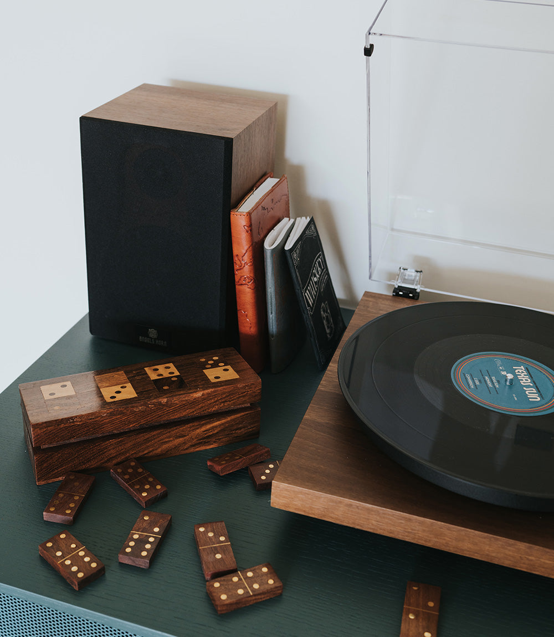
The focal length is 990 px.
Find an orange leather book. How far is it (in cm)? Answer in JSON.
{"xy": [254, 265], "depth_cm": 94.6}
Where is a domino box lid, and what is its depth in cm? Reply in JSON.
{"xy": [136, 395], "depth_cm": 86.2}
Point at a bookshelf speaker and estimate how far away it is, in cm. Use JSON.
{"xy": [168, 212], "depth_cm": 94.3}
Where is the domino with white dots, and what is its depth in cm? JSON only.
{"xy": [244, 588], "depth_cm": 76.2}
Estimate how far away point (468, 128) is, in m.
0.974
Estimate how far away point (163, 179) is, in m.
0.930
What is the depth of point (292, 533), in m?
0.816
